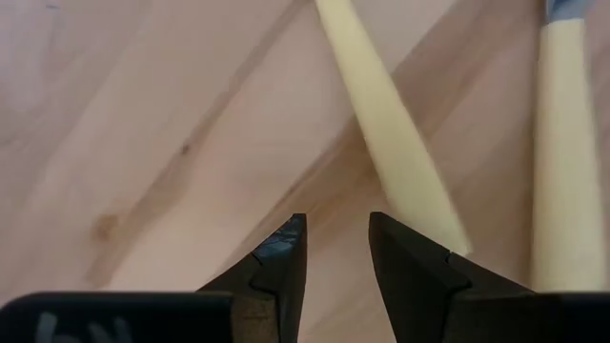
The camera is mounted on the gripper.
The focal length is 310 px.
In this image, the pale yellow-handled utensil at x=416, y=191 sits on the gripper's right.
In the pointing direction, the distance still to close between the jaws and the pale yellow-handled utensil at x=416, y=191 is 0.6 centimeters.
